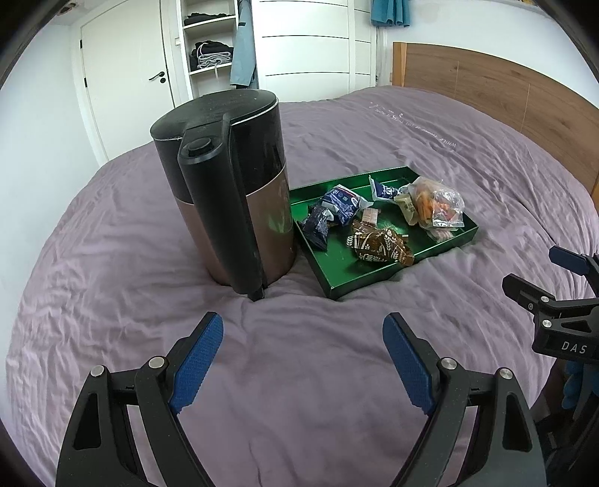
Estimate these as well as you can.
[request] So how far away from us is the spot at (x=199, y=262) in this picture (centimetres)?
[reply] 31.9 cm.
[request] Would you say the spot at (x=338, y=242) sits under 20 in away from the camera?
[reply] Yes.
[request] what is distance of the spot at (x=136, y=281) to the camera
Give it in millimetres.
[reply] 288 mm.
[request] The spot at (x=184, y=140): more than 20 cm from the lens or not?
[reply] No.
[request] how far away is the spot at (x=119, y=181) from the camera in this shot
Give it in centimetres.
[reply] 56.9 cm.
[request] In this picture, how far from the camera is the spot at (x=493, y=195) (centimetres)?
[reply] 40.6 cm.
